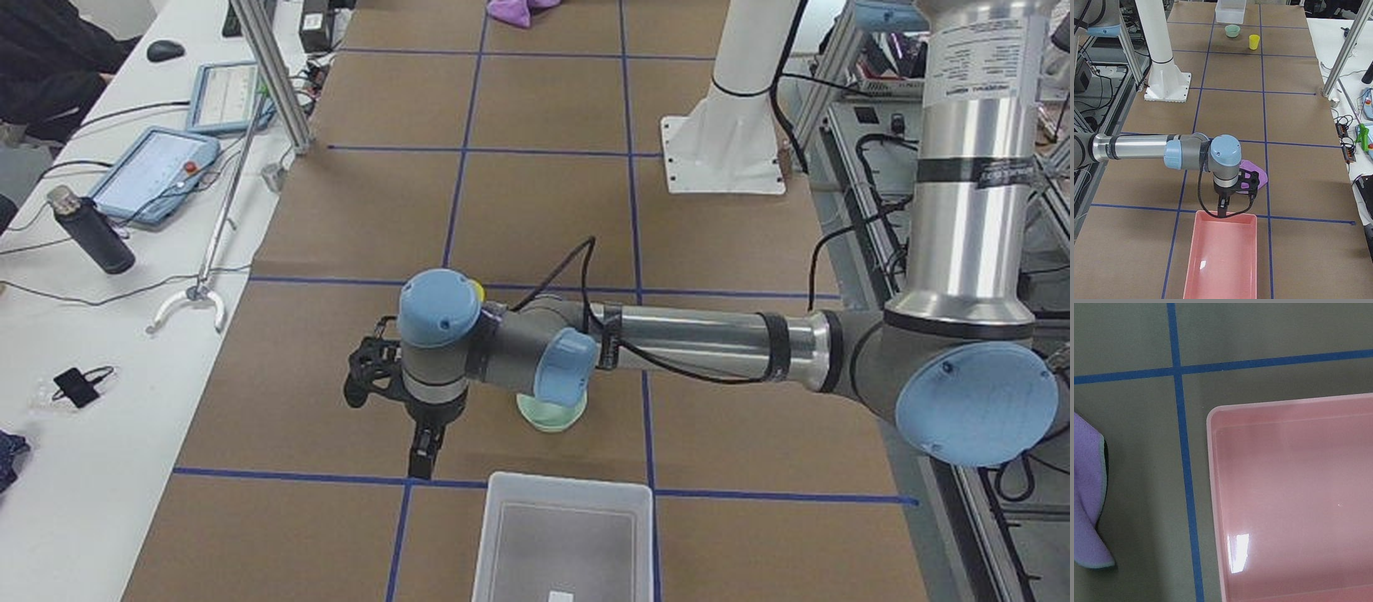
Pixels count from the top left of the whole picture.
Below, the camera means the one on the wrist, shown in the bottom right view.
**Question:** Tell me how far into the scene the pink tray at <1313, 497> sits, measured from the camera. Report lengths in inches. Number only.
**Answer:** 14.6

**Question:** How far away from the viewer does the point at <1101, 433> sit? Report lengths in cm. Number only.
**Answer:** 34.9

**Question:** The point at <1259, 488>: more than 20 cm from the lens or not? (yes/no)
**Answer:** Yes.

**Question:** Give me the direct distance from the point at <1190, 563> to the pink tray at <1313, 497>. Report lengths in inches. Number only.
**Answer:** 6.9

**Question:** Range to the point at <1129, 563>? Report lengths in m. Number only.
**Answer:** 0.357

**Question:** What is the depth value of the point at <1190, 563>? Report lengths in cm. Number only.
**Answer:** 36.2

